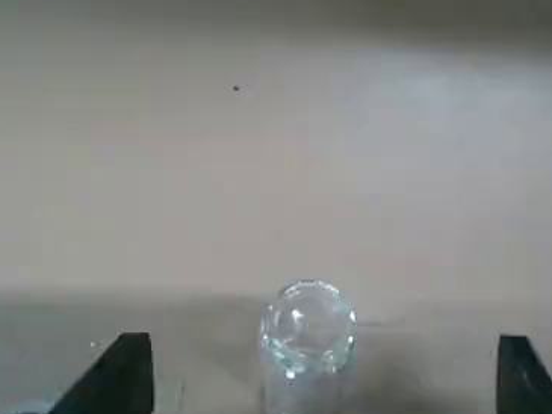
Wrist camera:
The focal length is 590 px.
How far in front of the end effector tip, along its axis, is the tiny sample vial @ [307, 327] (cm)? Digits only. 1
